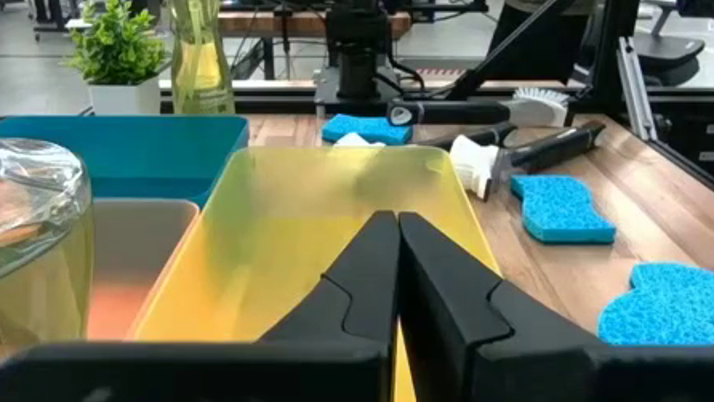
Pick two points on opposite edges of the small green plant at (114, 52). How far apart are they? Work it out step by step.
Actual span ≈ 10.1 cm
Opposite edges: (100, 83), (132, 17)
Span in the image = √((132 - 100)² + (83 - 17)²) = 73 px
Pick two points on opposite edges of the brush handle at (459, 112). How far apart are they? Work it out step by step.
Actual span ≈ 17.8 cm
Opposite edges: (388, 112), (509, 112)
Span in the image = 509 - 388 = 121 px
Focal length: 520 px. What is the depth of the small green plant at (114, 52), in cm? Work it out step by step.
Distance from the camera = focal length · actual span / span in the image = 520 · 10.1 / 73 = 71.9 cm
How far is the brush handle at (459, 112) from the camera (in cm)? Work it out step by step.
Distance from the camera = focal length · actual span / span in the image = 520 · 17.8 / 121 = 76.5 cm
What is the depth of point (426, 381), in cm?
8.1
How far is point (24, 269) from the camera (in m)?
0.208
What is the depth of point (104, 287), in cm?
39.2
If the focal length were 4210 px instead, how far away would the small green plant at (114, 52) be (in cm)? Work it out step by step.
Distance from the camera = focal length · actual span / span in the image = 4210 · 10.1 / 73 = 582.5 cm
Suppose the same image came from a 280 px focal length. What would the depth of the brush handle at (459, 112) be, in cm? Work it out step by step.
Distance from the camera = focal length · actual span / span in the image = 280 · 17.8 / 121 = 41.2 cm
